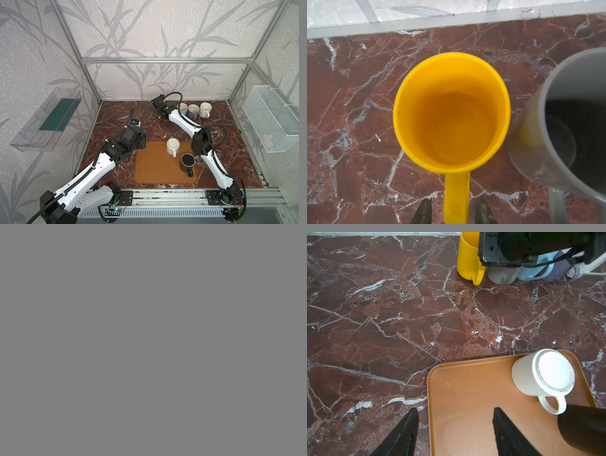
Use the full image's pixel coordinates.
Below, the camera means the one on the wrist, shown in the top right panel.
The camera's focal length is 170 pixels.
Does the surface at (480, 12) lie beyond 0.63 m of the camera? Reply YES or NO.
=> NO
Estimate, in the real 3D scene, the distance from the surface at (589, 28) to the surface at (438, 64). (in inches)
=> 8.9 in
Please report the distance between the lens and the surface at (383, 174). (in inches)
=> 8.1 in
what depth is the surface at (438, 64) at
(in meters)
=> 0.130 m
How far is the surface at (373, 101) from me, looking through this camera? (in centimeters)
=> 23.4 cm
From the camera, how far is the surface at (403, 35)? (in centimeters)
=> 25.8 cm
